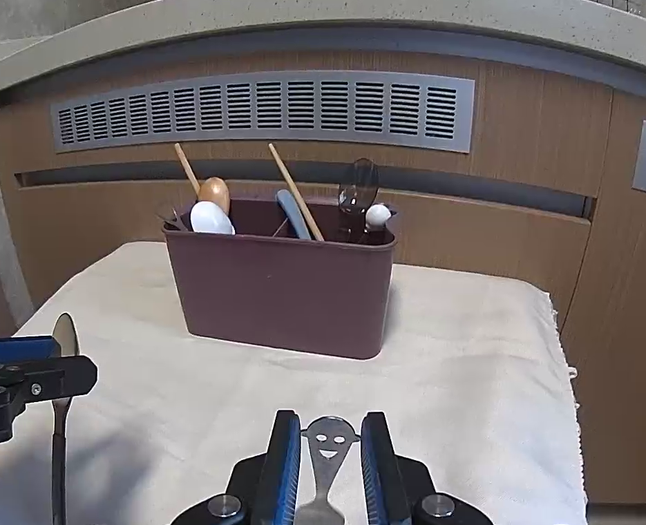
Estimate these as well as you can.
[INFO] range to the spot at pixel column 234, row 524: 2.7 inches.
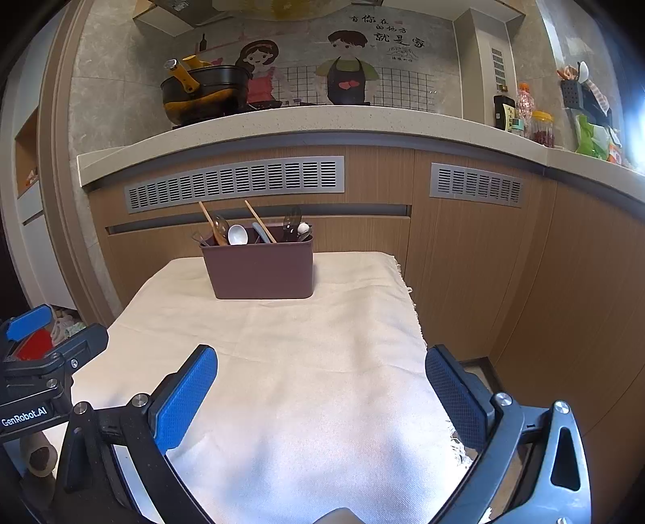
[INFO] range to the spot at pixel column 368, row 242: 22.2 inches.
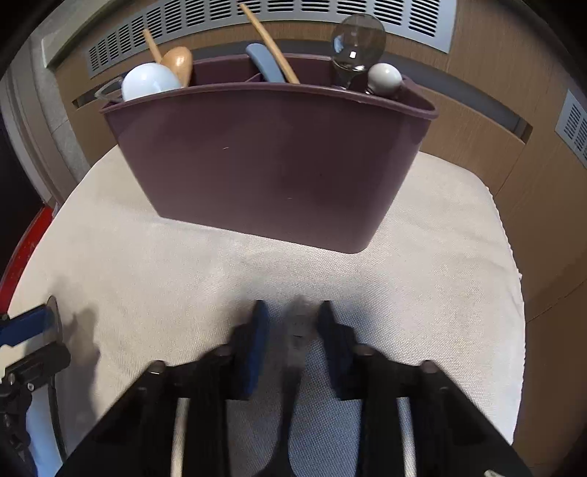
[INFO] range to the spot at pixel column 416, row 295: 5.1 inches.
